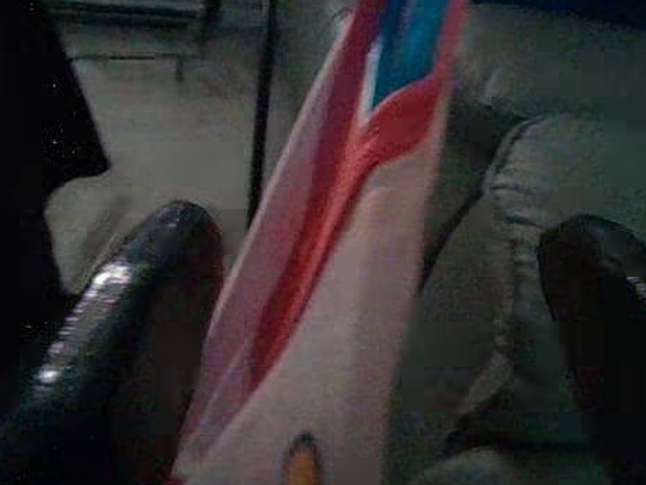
Of point x=558, y=165 and point x=205, y=269, the lower depth value goes to point x=205, y=269.
Looking through the camera, point x=559, y=207 is about 41.7 cm away.
The camera sees point x=101, y=279 at a depth of 7.3 cm.
In this image, the depth of point x=469, y=87 is roughly 50.8 cm.
Measured from the camera, point x=450, y=405 is 45.0 cm away.
Point x=559, y=207 lies at a distance from point x=558, y=165 of about 3.8 cm.
